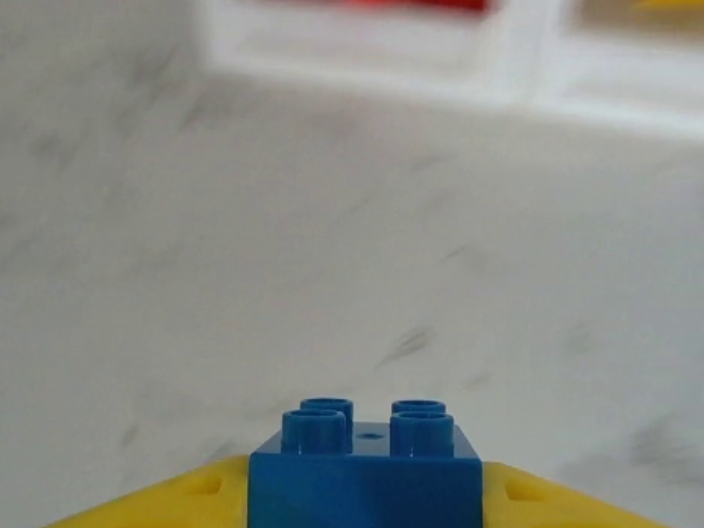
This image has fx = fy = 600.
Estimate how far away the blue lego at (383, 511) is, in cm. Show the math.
Physical span ≈ 3.0 cm
Endpoints: (248, 511), (481, 511)
Span in pixels = 481 − 248 = 233 px
Depth = focal length × physical span / span in pixels = 600 × 3.0 / 233 = 7.7 cm
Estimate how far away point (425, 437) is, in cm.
8.4
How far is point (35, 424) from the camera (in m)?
0.24
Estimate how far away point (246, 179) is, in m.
0.25
